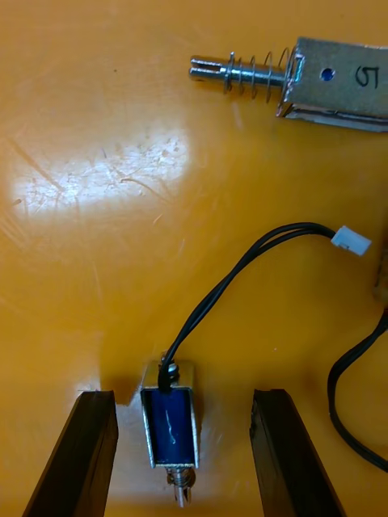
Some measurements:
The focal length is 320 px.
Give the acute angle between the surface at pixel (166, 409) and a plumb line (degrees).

88°.

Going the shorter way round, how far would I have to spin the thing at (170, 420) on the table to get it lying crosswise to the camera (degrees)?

85°.

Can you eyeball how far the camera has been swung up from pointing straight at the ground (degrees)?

15°.

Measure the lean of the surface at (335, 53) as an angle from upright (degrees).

88°.

